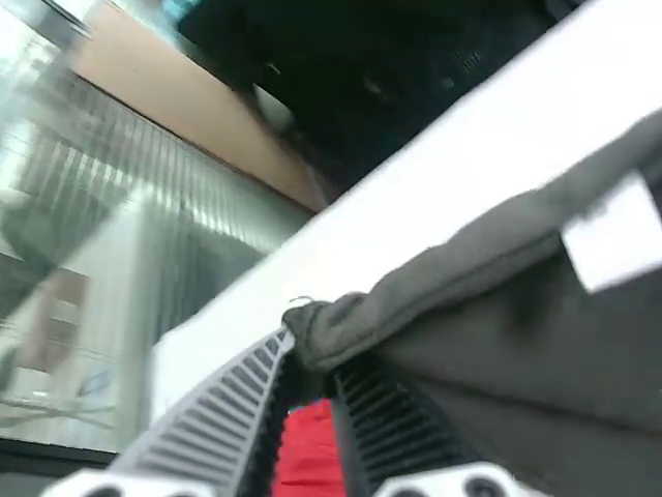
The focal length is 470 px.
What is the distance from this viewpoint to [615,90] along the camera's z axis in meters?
0.403

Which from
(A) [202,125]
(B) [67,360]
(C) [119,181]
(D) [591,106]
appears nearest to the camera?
(D) [591,106]

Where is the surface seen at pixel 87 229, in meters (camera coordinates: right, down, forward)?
(-0.399, -0.032, 0.765)

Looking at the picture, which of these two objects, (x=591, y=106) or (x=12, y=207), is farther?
(x=12, y=207)

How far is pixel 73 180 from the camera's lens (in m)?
0.788

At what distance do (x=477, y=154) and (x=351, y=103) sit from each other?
39.6 centimetres

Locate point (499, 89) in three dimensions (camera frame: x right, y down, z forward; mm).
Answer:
(175, -167, 491)

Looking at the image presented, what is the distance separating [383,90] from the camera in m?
0.796

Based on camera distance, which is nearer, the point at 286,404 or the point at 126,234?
the point at 286,404

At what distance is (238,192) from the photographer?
107.2cm

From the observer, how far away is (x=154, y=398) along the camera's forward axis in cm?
64.1

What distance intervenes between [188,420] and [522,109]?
460 millimetres

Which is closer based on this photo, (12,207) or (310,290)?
(310,290)

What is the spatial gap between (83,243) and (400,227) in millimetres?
534

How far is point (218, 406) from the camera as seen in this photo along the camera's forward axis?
0.094 metres

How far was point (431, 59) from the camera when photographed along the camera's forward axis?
76.7cm

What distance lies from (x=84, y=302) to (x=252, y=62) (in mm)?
449

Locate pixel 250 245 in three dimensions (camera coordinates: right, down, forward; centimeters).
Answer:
(-17.6, -0.7, 101.0)

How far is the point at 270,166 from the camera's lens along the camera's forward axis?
1201mm

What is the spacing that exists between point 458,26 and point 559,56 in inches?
12.98

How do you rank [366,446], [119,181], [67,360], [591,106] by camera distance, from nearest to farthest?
1. [366,446]
2. [591,106]
3. [67,360]
4. [119,181]

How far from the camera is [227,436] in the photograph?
0.288 feet

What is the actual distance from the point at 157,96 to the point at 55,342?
0.589 m
